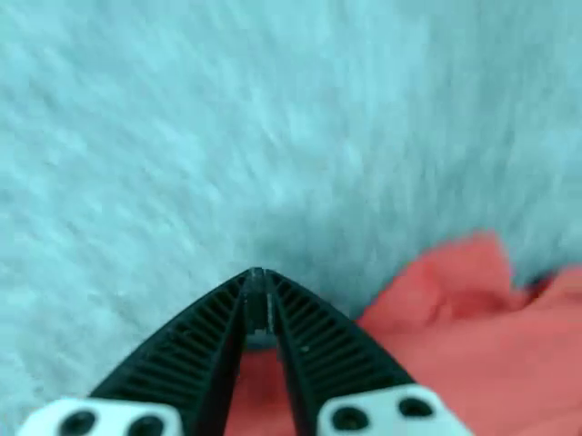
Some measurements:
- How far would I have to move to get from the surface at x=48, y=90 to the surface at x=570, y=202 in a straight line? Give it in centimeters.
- Approximately 17.9cm.
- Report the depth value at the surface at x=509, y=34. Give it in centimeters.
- Approximately 13.3cm.
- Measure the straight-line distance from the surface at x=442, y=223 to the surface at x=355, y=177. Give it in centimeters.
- Approximately 3.7cm.
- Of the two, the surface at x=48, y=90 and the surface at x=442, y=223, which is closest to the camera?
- The surface at x=48, y=90.
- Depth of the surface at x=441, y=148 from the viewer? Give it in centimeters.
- Approximately 14.0cm.
